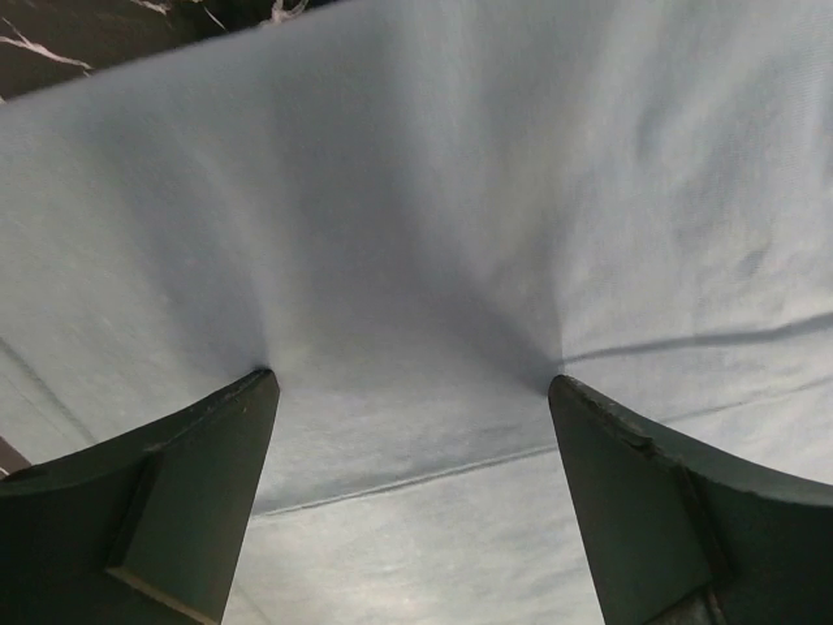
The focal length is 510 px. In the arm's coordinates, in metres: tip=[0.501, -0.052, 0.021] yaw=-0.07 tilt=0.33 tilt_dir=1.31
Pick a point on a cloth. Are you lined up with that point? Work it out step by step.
Cloth: pixel (418, 207)
Going straight down, the gripper lands at: (411, 373)
Gap right in the picture ≈ 0.001 m
Gap up in the picture ≈ 0.052 m
Picture right, in the arm's axes = (cos(yaw), sin(yaw)) = (cos(-0.07), sin(-0.07)) = (0.998, -0.070)
Picture up, in the arm's axes = (-sin(yaw), cos(yaw)) = (0.070, 0.998)
Move = gap right × picture right + gap up × picture up = 0.001 × (0.998, -0.070) + 0.052 × (0.070, 0.998) = (0.005, 0.052) m
Target = tip + move = (0.501, -0.052) + (0.005, 0.052) = (0.506, 0.000) m
Distance to move = √(0.005² + 0.052²) = 0.052 m
Lined up (within 0.02 m)? 0.052 ≥ 0.02, so no
